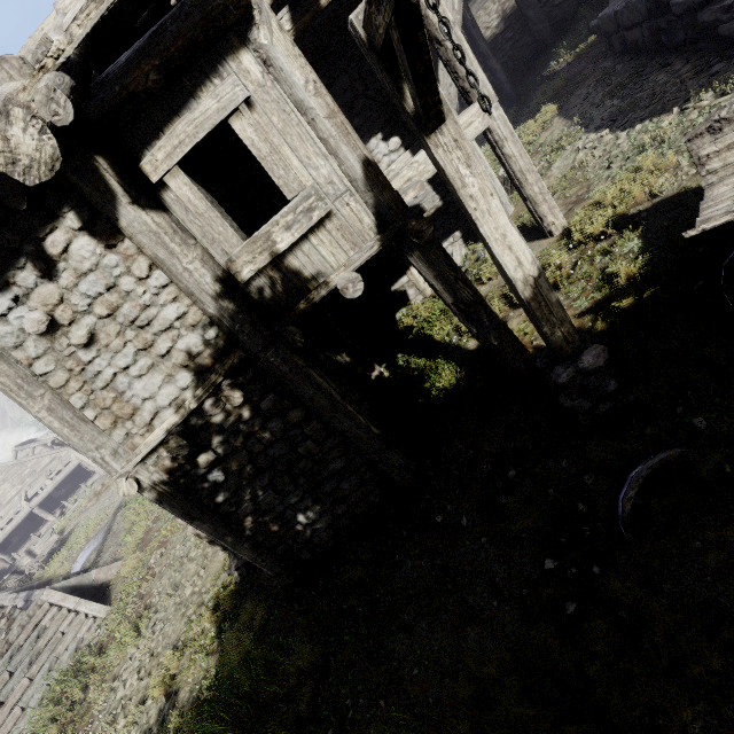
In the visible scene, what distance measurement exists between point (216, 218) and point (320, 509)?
4280mm

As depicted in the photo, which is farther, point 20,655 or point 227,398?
point 20,655

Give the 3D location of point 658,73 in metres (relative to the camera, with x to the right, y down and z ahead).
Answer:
(6.16, -6.18, 7.75)

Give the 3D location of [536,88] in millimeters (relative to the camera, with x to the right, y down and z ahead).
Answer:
(5758, -9467, 12492)

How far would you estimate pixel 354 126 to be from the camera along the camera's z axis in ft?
25.9

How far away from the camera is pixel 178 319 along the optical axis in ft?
14.4

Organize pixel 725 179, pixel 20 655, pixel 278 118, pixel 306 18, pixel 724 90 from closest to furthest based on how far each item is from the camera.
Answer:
pixel 278 118 → pixel 725 179 → pixel 306 18 → pixel 724 90 → pixel 20 655

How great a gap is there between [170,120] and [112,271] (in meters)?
1.72

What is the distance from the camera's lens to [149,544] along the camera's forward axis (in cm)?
1304

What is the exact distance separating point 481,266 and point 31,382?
309 inches

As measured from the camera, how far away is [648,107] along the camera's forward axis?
24.0ft

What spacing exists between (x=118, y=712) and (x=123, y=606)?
12.6 feet

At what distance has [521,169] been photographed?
21.2 feet

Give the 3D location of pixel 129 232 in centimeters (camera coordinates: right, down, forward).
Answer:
(-253, -143, 390)

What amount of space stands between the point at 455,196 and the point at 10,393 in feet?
18.0

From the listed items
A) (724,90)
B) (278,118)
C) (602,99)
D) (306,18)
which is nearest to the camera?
(278,118)

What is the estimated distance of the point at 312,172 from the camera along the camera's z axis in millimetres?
4047

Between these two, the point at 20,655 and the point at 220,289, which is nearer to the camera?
the point at 220,289

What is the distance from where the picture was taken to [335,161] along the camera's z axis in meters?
4.02

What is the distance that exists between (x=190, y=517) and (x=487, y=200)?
5545mm

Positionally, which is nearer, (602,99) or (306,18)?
(306,18)

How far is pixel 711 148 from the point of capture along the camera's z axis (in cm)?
424

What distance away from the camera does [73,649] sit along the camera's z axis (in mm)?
10914
